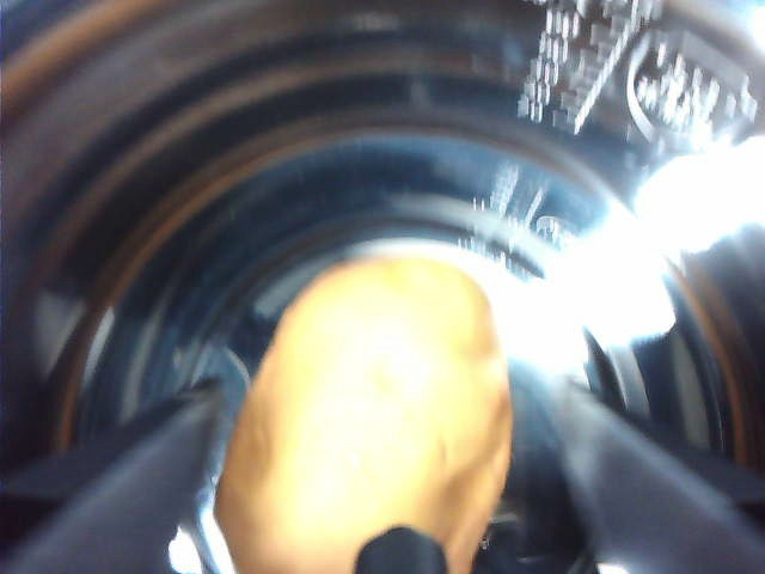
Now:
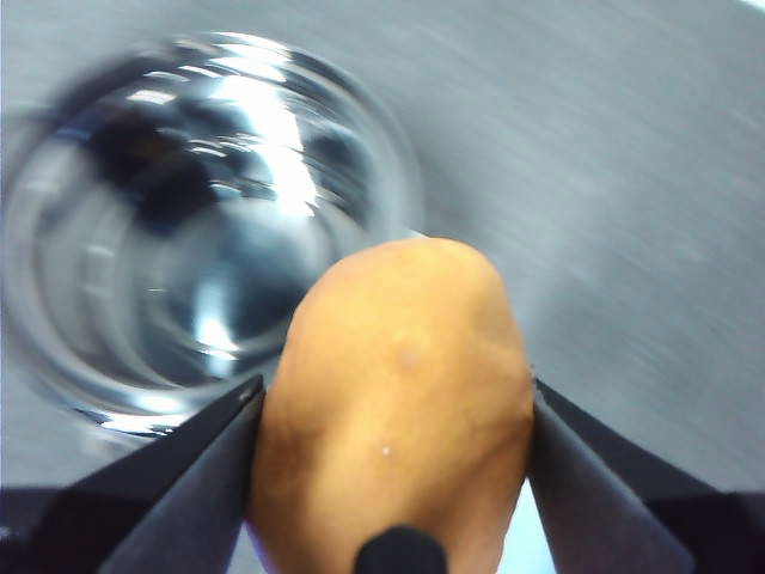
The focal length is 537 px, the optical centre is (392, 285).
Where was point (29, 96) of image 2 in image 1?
out of view
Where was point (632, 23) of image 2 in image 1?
out of view
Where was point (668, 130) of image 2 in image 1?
out of view
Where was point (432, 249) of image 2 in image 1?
moved
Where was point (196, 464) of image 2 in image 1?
on the gripper
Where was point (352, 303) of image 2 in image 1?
moved
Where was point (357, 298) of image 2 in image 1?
moved
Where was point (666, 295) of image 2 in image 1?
out of view
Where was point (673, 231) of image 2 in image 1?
out of view
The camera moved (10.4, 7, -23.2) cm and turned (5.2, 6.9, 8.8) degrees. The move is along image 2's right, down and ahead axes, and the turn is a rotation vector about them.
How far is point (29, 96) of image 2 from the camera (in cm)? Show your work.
In image 1: out of view, so can't triangulate
Depth ≈ 46.8 cm
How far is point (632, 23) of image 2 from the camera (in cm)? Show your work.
In image 1: out of view, so can't triangulate
Depth ≈ 50.8 cm
